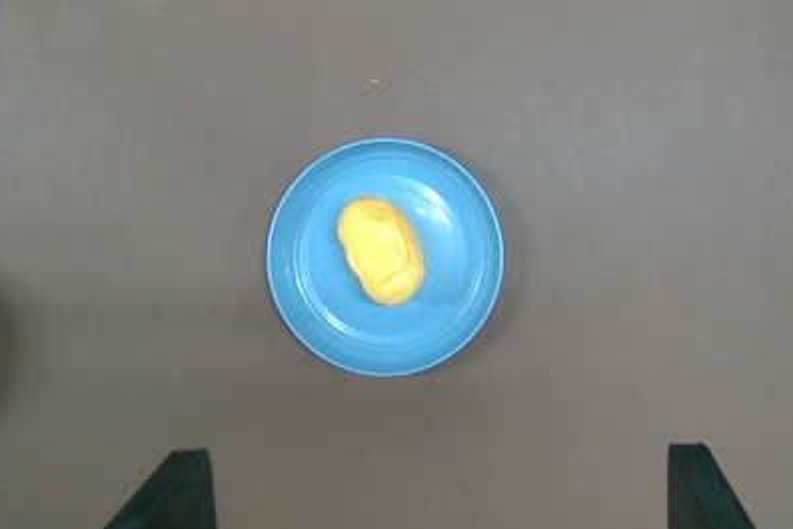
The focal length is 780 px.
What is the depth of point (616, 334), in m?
0.660
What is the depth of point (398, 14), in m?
0.671
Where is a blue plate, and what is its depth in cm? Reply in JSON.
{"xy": [364, 336], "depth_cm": 65.4}
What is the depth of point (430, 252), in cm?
65.9
